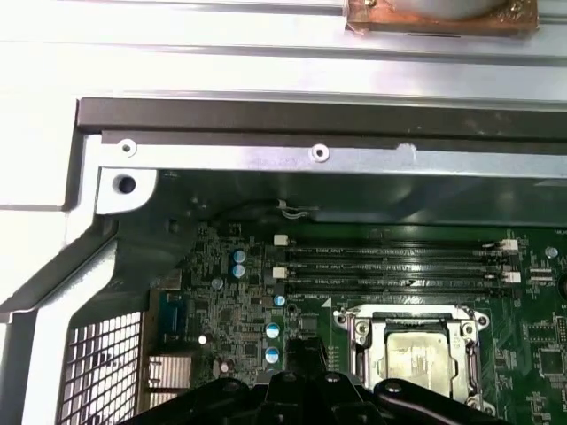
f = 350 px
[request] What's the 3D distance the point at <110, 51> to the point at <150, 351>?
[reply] Looks like 23.0 cm.
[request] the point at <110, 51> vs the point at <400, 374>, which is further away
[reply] The point at <110, 51> sits farther back.
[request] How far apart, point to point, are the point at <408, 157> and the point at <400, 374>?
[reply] About 17.6 cm apart.
